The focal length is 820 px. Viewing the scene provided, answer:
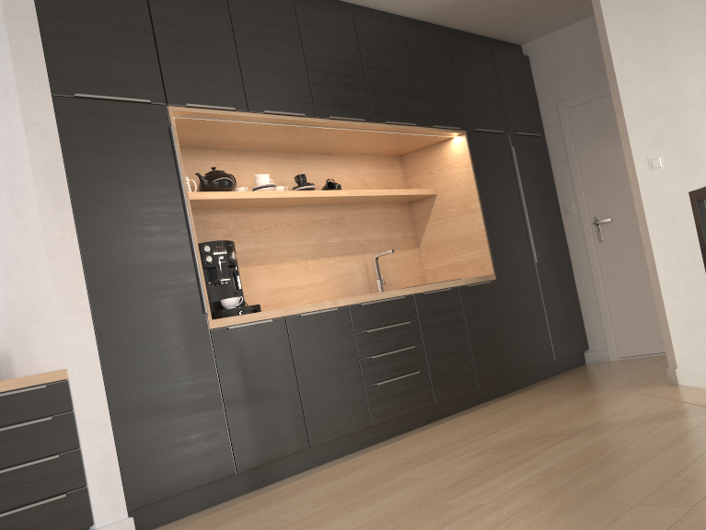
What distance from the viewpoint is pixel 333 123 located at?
4.83 m

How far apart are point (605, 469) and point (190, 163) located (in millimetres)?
2866

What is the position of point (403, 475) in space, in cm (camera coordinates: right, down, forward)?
(23, 94, 361)

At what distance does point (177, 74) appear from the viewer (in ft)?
13.1

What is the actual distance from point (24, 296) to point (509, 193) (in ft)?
12.5

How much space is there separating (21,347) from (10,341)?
0.32 feet

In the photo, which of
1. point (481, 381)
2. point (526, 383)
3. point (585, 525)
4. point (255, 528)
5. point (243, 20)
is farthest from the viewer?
point (526, 383)

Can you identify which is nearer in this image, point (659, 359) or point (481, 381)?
point (481, 381)

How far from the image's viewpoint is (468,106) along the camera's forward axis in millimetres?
5978

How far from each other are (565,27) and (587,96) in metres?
0.60

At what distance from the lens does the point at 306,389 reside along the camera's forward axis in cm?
424

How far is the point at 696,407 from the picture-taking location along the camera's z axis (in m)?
3.90

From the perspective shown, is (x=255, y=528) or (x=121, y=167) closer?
(x=255, y=528)

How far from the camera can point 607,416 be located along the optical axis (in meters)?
4.10

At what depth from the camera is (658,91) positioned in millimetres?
4778

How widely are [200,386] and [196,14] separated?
1.89 meters

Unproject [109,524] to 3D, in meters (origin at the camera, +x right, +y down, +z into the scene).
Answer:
(-0.99, 1.05, 3.27)

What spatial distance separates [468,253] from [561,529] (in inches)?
144

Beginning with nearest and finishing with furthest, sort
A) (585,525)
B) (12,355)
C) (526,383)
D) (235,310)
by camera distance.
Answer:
(585,525), (12,355), (235,310), (526,383)

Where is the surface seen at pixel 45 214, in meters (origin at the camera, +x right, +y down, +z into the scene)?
(-1.26, -0.21, 3.33)

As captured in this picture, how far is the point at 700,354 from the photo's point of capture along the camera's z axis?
467 cm

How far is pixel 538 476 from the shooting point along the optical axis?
10.2ft

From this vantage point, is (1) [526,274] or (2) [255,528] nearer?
(2) [255,528]
